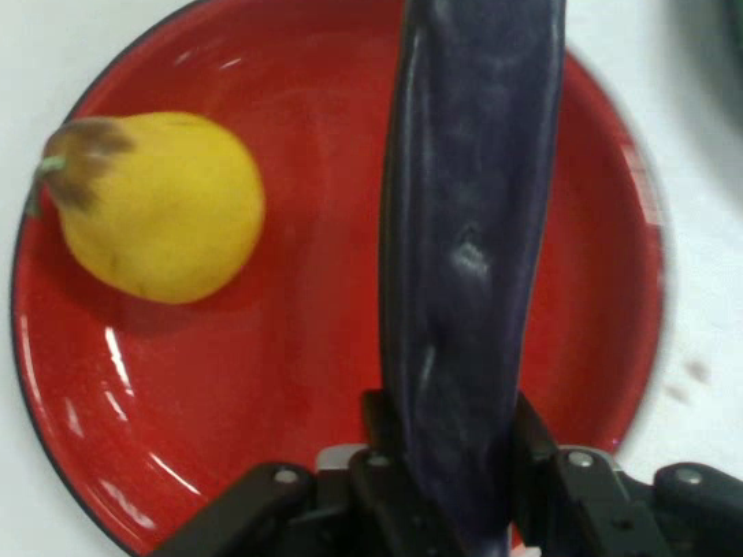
If the yellow pear and the dark purple eggplant were slid sideways until both sat on one line of sight from the camera, which would be hidden behind the other, the yellow pear or the dark purple eggplant?
the yellow pear
After a horizontal flip of the picture, which one should I tell a viewer is the rightmost, the yellow pear or the dark purple eggplant?
the yellow pear
If a divider is placed between the yellow pear and the dark purple eggplant, on which side of it in the image does the dark purple eggplant end up, left or right?
right
